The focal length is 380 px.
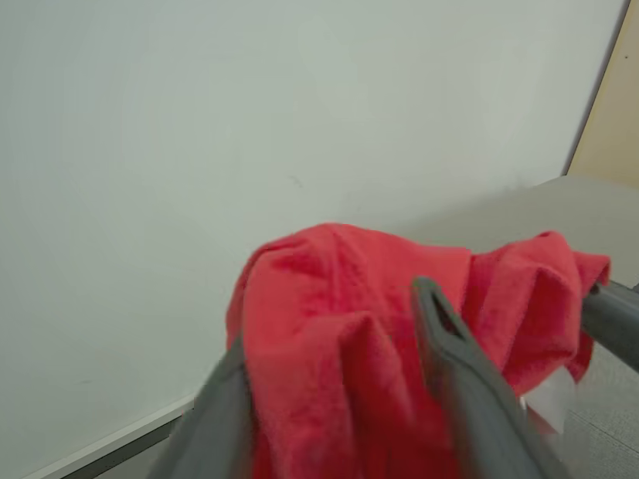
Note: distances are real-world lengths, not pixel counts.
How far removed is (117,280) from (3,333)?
0.444 feet

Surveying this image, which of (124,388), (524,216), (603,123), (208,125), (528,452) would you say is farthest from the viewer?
(603,123)

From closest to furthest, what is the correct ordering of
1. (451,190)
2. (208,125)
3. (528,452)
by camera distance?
(528,452)
(208,125)
(451,190)

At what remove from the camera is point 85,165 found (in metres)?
0.44

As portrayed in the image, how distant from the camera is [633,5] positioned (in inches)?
49.38

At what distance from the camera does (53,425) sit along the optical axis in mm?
531

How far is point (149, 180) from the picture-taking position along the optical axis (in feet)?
1.63

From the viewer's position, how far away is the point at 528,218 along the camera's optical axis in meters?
0.76

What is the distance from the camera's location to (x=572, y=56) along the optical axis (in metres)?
1.18

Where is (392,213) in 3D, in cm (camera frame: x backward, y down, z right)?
(-87.6, -6.0, 17.0)

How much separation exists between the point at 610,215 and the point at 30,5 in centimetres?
103.9

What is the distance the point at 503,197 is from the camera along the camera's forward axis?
49.88 inches

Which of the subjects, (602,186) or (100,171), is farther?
(602,186)

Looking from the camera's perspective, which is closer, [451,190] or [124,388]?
[124,388]

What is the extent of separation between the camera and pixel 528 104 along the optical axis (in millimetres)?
1110

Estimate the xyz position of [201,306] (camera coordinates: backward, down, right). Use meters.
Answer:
(-0.625, 0.110, -0.194)

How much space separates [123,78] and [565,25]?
1.21m

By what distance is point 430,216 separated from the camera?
0.99 m

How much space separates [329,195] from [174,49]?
0.35m

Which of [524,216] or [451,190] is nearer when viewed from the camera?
[524,216]

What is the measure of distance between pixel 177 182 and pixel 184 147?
48mm

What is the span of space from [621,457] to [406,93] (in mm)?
662

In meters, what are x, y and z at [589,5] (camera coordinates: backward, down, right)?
(-1.124, -0.731, 0.839)
